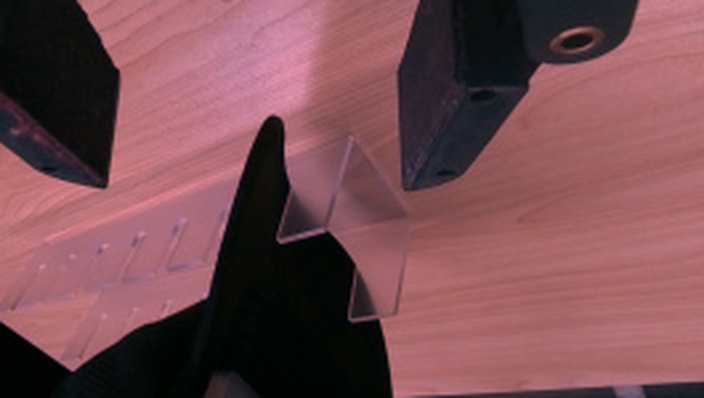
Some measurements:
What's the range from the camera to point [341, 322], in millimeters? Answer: 293
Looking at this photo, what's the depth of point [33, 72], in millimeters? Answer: 75
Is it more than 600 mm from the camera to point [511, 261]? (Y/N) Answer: N
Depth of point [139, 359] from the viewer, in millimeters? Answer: 150
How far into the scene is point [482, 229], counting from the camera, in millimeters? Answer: 331
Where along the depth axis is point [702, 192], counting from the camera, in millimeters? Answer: 283
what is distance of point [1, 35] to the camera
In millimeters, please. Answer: 68
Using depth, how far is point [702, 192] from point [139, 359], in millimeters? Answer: 262
